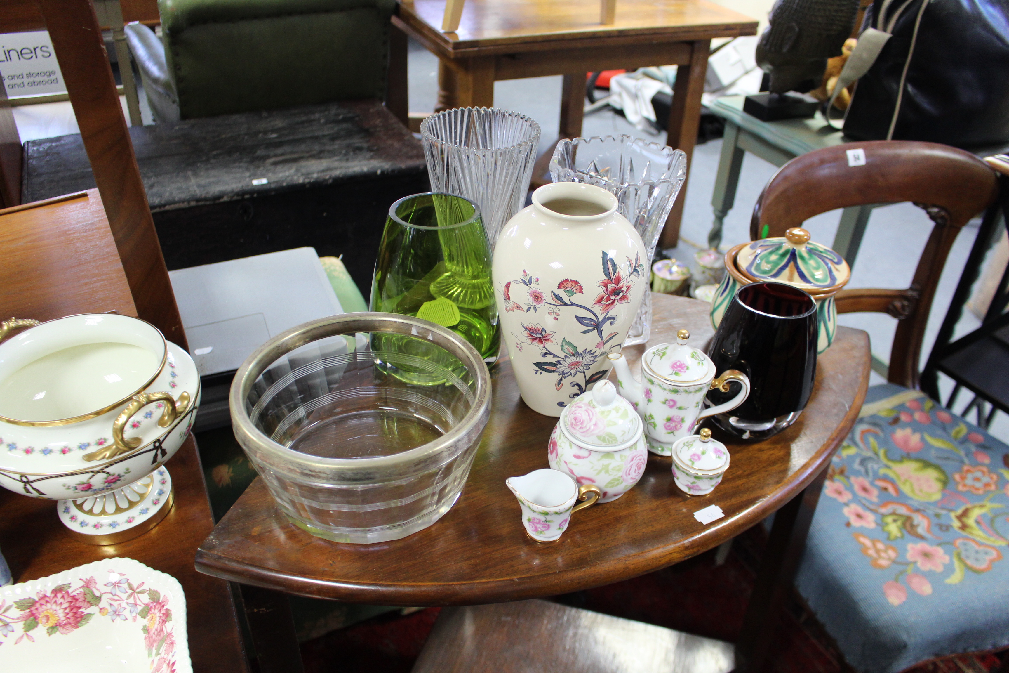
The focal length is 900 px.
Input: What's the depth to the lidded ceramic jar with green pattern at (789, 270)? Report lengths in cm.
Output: 101.0 cm
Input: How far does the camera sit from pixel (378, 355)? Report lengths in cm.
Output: 100.5 cm
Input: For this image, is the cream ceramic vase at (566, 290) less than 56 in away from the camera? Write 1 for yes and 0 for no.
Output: 1
